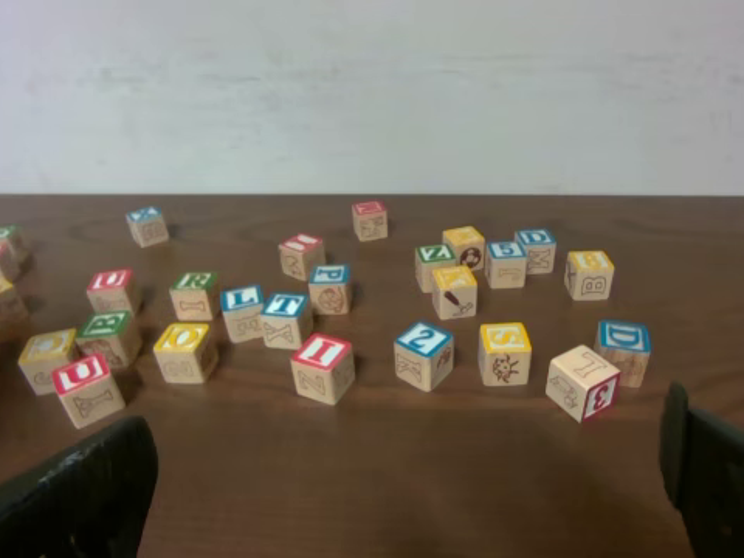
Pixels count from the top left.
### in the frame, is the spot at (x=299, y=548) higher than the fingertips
no

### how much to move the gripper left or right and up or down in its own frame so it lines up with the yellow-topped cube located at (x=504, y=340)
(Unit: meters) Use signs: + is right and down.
[+0.064, +0.102]

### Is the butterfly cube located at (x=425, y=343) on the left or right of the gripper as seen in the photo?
right

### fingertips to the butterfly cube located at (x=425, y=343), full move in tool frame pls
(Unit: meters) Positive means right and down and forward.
[+0.012, +0.104, +0.209]

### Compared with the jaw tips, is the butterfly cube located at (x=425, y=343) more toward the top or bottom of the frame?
top

